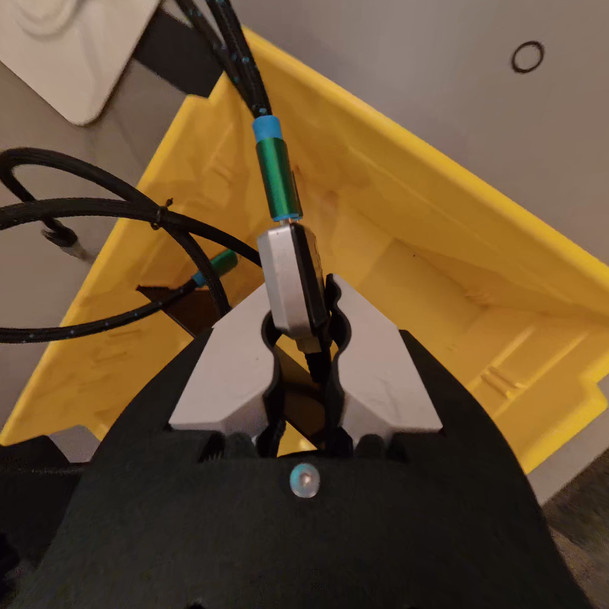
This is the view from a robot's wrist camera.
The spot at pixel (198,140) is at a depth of 13.3 centimetres.
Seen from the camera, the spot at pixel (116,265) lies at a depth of 14.1 centimetres.
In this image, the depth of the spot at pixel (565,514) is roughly 81.6 centimetres.
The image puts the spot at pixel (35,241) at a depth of 28.1 centimetres.
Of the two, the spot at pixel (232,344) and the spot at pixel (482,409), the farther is the spot at pixel (232,344).
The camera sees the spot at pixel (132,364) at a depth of 20.8 centimetres.
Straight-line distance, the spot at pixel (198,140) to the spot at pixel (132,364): 17.6 centimetres.
